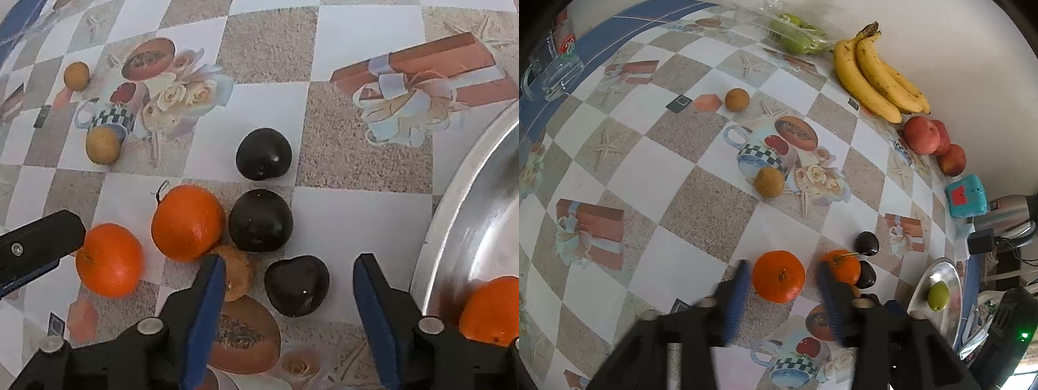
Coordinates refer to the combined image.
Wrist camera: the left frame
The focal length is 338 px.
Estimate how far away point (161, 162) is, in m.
0.193
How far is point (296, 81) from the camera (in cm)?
18.4
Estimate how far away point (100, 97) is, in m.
0.235
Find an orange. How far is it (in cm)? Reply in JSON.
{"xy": [501, 317], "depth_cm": 9.4}
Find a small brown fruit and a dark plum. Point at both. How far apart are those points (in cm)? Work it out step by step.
Small brown fruit: pixel (238, 270), depth ~ 13.7 cm
Dark plum: pixel (295, 284), depth ~ 12.8 cm
Offset in the image plane ~ 2.4 cm
Depth offset = 13.7 - 12.8 = 0.9 cm
Total distance = sqrt(offset in the image plane**2 + depth offset**2) = sqrt(2.4**2 + 0.9**2) = 2.6 cm
